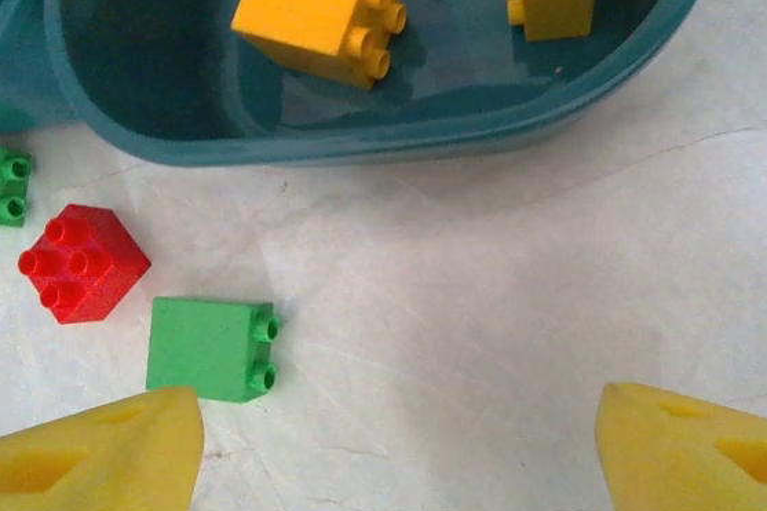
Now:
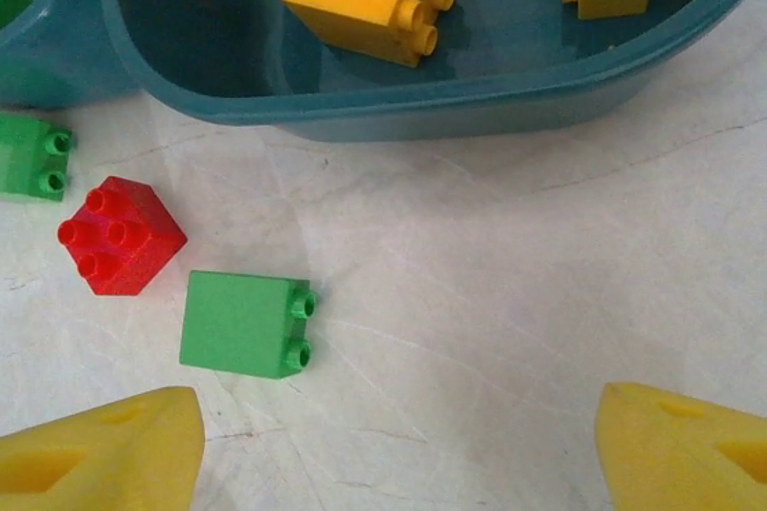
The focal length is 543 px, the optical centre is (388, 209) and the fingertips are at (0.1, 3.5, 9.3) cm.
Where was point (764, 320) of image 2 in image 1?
[704, 333]
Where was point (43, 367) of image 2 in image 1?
[12, 393]
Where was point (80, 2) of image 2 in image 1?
[29, 31]
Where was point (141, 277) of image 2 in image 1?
[105, 304]
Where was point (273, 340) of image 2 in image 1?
[238, 364]
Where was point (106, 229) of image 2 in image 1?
[67, 259]
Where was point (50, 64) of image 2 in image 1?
[2, 94]
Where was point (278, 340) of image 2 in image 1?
[243, 364]
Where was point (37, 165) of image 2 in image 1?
out of view
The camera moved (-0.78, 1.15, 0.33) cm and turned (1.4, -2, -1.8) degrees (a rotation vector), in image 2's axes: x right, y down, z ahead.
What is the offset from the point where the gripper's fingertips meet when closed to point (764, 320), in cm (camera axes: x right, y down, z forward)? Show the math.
Match in image 1: (704, 333)
Lens distortion: small
With the camera's turn undone = (704, 333) rotated by (-1.4, 2, 1.8) degrees = (728, 360)
Shift in y = 360 - 320 = 40 px
Pixels from centre = 360 - 209 = 151 px
Depth = (focal length * move down - pixels from centre * move ahead) / shift = (543 * 1.15 - 151 * 0.33) / 40 = (624.45 - 49.83) / 40 = 574.62 / 40 = 14.4 cm
Right of the camera = (x - centre x) * depth / focal length = (764 - 388) * 14.4 / 543 = 10.0 cm
Down from the camera = (y - centre y) * depth / focal length = (320 - 209) * 14.4 / 543 = 2.9 cm
Offset = (right, down, depth) - fingertips = (10.0, 2.9, 14.4) - (0.1, 3.5, 9.3) = (9.9, -0.6, 5.1) cm
Between the fingers? no
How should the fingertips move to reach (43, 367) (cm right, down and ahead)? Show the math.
Match in image 1: (12, 393)
Lens distortion: small
With the camera's turn undone = (12, 393) rotated by (-1.4, 2, 1.8) degrees = (31, 392)
Shift in y = 392 - 367 = 25 px
Pixels from centre = 392 - 209 = 183 px
Depth = (focal length * move down - pixels from centre * move ahead) / shift = (543 * 1.15 - 183 * 0.33) / 25 = (624.45 - 60.39) / 25 = 564.06 / 25 = 22.6 cm
Right of the camera ~ -14.6 cm
Down from the camera ~ 6.6 cm
Offset = (right, down, depth) - fingertips = (-14.6, 6.6, 22.6) - (0.1, 3.5, 9.3) = (-14.7, 3.1, 13.3) cm
Between the fingers? no
